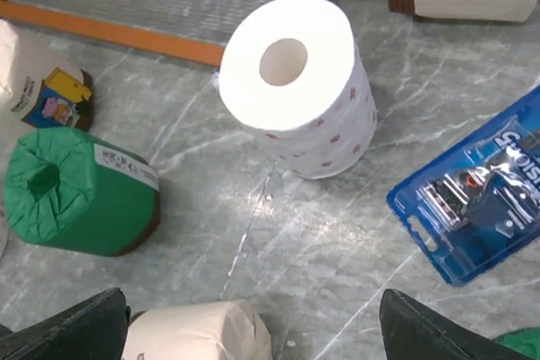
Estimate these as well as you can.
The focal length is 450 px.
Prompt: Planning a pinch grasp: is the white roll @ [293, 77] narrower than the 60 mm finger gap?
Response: no

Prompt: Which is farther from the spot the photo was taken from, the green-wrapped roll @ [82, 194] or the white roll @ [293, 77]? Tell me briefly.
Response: The green-wrapped roll, I'd say.

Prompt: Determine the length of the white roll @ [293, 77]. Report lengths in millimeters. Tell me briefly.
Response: Estimated 150 mm.

